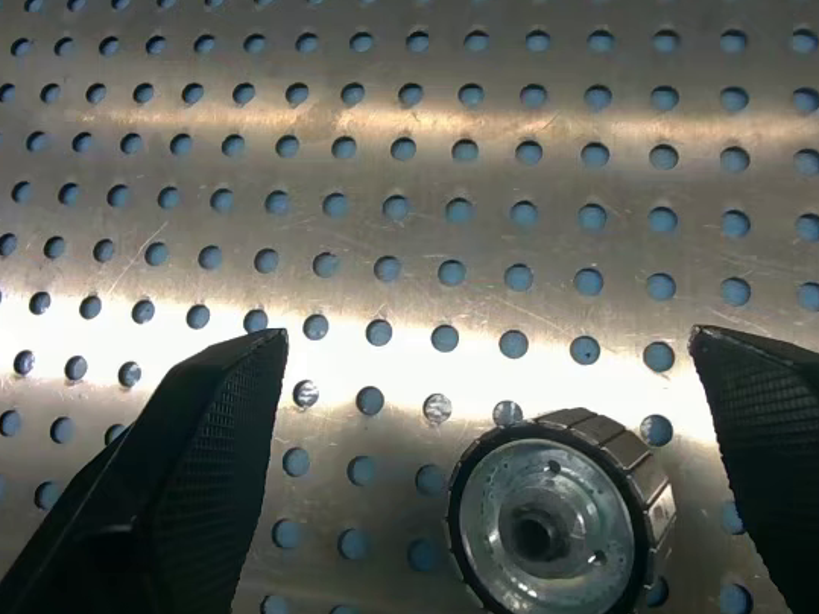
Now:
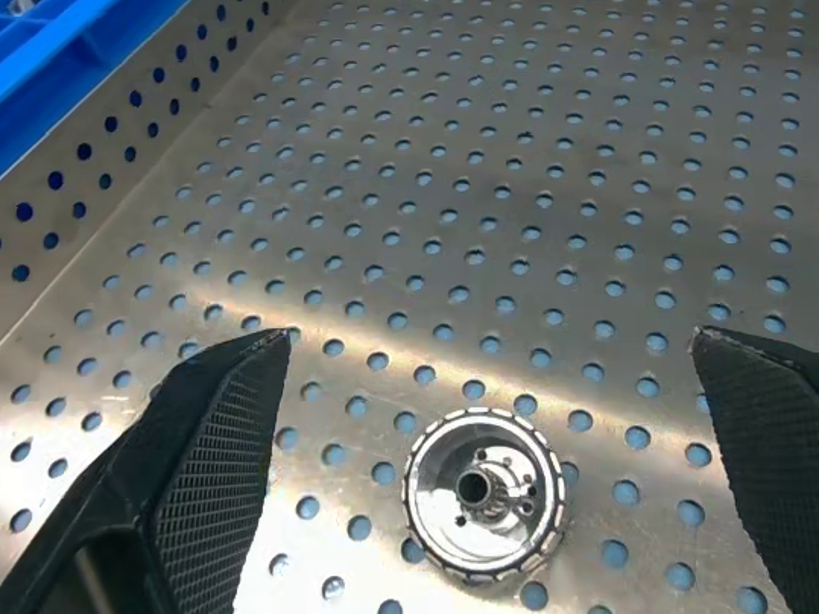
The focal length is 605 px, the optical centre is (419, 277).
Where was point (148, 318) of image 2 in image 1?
[34, 71]
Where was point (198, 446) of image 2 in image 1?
on the gripper
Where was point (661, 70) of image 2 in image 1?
out of view
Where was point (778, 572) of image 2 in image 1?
on the gripper
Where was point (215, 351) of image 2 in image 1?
on the gripper
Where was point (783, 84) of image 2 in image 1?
out of view
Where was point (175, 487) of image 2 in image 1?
on the gripper
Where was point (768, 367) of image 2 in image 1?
on the gripper
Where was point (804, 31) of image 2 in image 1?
out of view
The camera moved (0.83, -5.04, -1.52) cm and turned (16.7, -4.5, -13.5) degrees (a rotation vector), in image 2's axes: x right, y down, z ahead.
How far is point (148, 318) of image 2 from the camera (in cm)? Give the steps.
Match in image 1: (34, 71)
Lens distortion: small
With the camera's turn undone = (34, 71) rotated by (-16.7, 4.5, 13.5) degrees = (153, 189)
Shift in y = 189 − 318 = -129 px
Pixels from centre = 189 − 277 = -88 px
Depth = (focal length × move down − pixels from centre × move ahead) / shift = (605 × (-5.04) − (-88) × (-1.52)) / (-129) = (-3049.2 − 133.76) / (-129) = -3182.96 / (-129) = 24.7 cm
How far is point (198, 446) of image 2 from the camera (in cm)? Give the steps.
Match in image 1: it moves with the camera, so can't triangulate
Depth ≈ 6.7 cm
